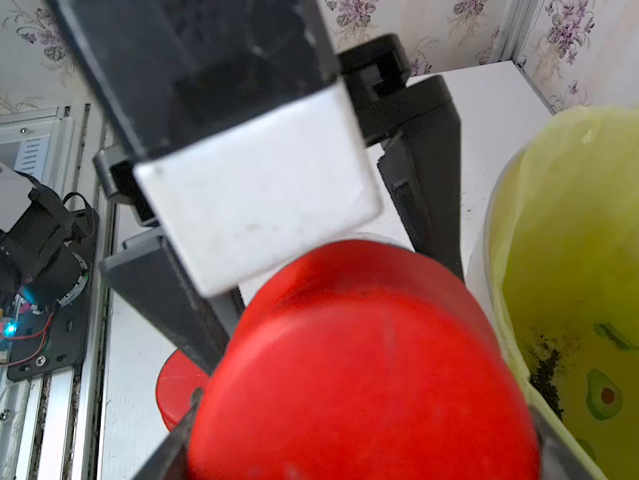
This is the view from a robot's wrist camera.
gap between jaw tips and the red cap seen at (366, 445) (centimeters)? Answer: 2.4 centimeters.
